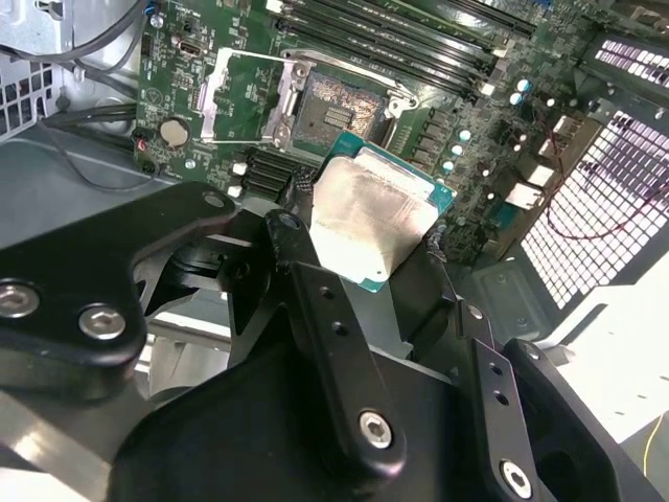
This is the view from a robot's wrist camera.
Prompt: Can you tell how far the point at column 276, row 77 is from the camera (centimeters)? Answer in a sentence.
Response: The range from the camera to the point at column 276, row 77 is 29.1 cm.

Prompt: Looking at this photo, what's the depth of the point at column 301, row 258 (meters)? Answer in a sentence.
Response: The point at column 301, row 258 appears at a camera distance of 0.099 m.

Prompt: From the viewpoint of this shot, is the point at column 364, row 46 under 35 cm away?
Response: yes

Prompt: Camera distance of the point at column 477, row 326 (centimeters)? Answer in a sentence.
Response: In camera coordinates, the point at column 477, row 326 has a depth of 10.8 cm.

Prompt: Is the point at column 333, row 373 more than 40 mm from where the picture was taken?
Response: yes

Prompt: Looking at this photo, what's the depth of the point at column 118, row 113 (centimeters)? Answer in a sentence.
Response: Looking through the camera, the point at column 118, row 113 is about 31.7 cm away.

